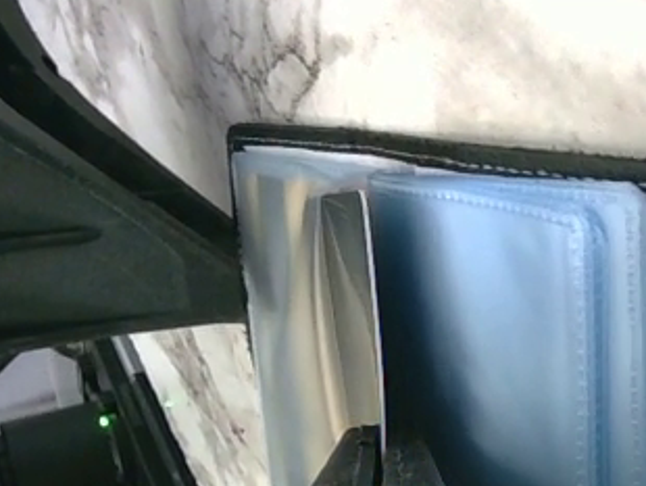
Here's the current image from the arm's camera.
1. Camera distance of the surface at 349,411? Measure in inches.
6.8
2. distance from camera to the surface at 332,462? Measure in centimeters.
12.0
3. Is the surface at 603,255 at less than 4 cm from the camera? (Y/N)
N
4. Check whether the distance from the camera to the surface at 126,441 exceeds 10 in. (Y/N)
Y
